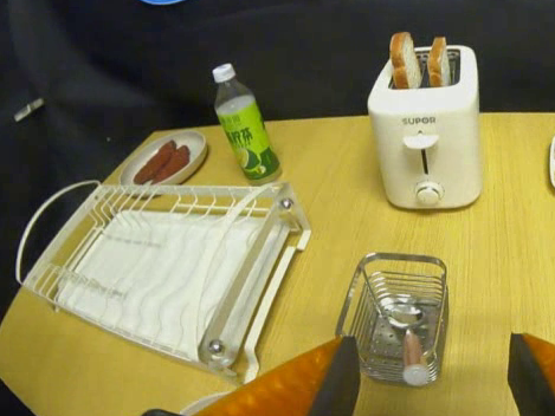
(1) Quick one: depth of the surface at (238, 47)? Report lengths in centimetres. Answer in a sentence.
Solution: The depth is 76.2 centimetres.
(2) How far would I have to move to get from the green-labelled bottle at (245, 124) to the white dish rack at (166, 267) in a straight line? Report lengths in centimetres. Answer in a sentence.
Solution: The distance is about 25.2 centimetres.
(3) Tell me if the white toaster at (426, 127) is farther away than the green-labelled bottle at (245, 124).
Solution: No.
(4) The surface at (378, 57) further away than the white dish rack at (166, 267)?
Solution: Yes.
